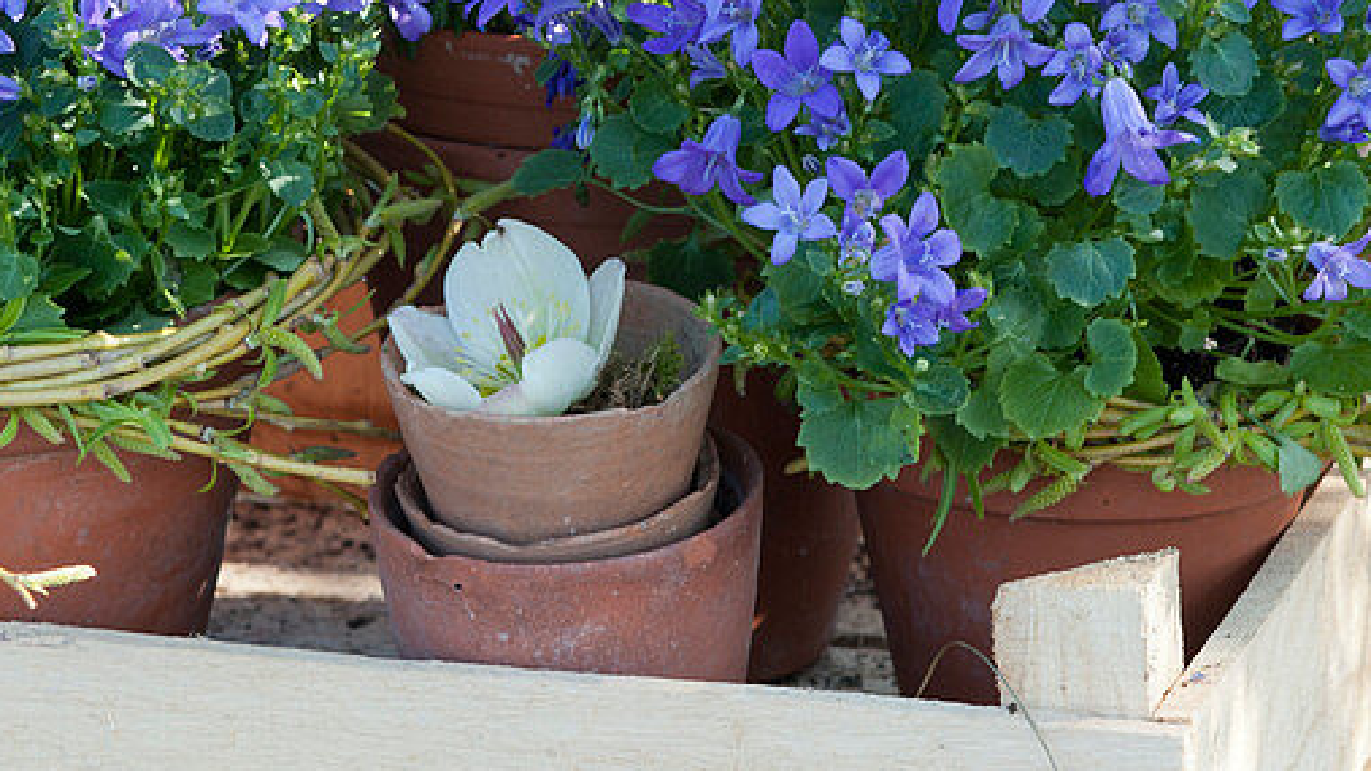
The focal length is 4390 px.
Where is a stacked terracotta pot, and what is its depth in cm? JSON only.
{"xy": [577, 523], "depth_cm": 93.7}
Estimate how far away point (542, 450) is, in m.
0.92
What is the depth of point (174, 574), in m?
0.99
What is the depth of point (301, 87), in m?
0.94
